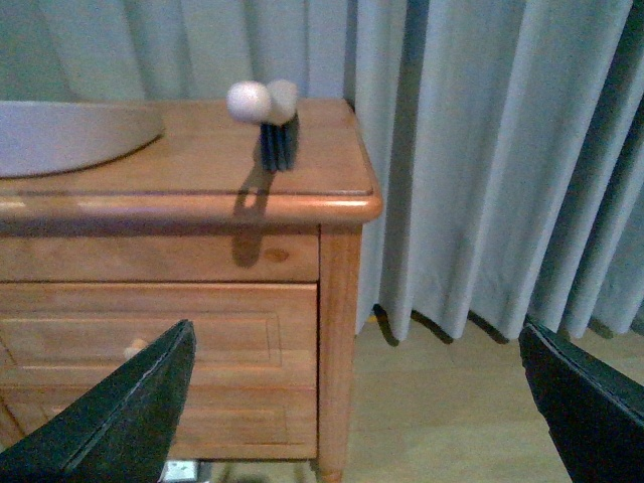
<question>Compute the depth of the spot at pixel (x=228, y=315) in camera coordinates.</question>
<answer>15.9 inches</answer>
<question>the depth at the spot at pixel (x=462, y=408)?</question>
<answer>31.3 inches</answer>
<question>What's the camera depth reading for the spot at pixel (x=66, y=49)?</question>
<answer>24.5 inches</answer>
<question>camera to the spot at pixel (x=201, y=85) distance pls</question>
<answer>25.5 inches</answer>
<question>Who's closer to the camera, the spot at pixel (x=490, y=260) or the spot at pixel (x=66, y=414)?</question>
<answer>the spot at pixel (x=66, y=414)</answer>
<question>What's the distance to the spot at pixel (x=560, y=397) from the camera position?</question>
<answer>3.4 inches</answer>
